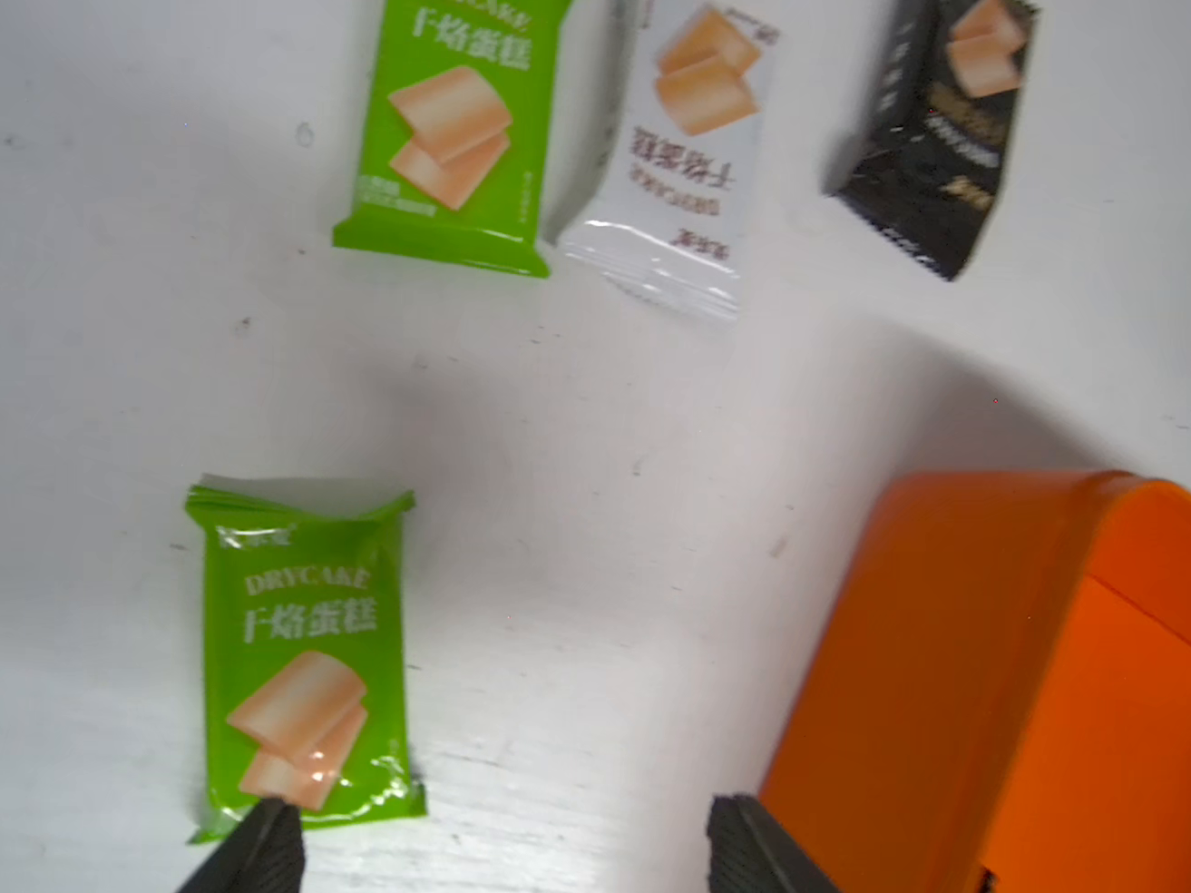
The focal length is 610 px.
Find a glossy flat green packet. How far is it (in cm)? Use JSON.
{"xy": [301, 668], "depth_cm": 13.8}
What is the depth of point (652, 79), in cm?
16.0
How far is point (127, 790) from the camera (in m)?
0.14
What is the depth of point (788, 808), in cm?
16.7
